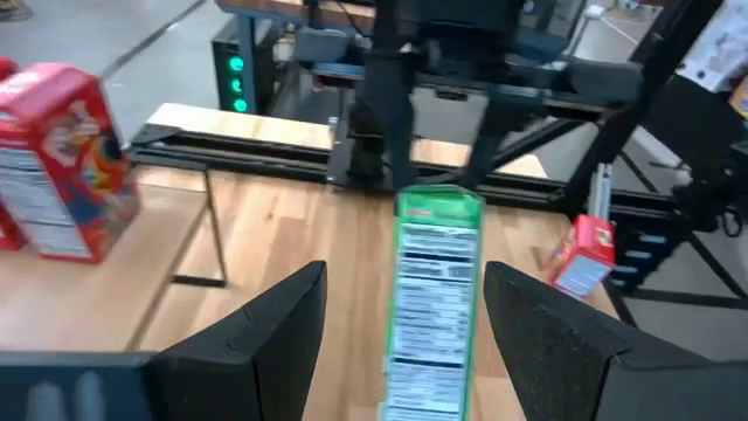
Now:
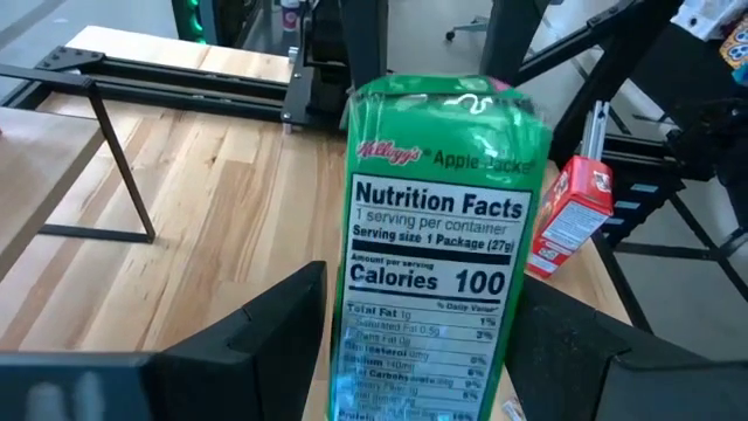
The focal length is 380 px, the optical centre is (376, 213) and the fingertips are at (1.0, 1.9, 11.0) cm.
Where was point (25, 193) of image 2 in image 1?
[161, 252]
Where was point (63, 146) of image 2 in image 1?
[182, 215]
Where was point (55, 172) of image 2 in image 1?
[179, 235]
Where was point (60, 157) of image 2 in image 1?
[179, 224]
